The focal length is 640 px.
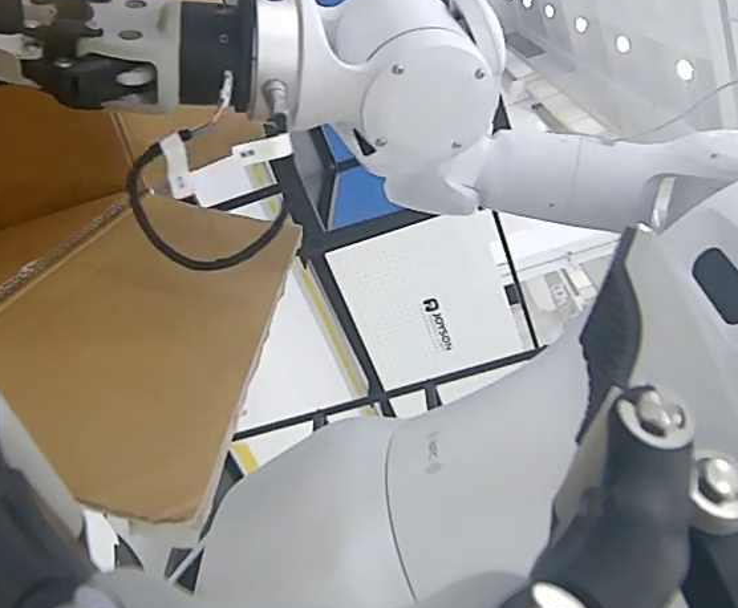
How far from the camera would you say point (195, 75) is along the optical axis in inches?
12.19

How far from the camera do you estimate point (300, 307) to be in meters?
3.472

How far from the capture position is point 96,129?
1.455 ft

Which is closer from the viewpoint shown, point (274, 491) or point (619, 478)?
point (619, 478)

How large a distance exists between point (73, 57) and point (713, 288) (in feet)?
1.276

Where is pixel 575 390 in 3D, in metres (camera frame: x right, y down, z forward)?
(0.139, 0.058, 0.453)

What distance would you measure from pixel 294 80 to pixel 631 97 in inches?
262.34

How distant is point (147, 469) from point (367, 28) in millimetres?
245

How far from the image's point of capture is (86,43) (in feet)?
0.949

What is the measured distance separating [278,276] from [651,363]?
0.285 meters

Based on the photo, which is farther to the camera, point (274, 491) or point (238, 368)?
point (274, 491)

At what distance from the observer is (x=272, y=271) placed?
37.5cm

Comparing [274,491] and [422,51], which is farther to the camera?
[274,491]

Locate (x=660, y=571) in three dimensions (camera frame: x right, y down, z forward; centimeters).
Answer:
(2.9, 2.7, 7.0)

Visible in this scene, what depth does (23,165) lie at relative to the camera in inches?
17.83

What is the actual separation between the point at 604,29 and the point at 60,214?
6.827 meters

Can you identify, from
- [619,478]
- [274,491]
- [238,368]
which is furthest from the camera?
[274,491]

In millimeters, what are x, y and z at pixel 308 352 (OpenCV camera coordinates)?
(-317, 248, 3372)

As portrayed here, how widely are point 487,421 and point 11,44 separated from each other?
1.288ft

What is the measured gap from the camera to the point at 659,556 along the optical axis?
0.071 meters

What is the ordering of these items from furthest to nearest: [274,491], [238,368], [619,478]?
[274,491] > [238,368] > [619,478]

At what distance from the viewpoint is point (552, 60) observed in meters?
6.422

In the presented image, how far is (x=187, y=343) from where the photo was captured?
0.944 feet
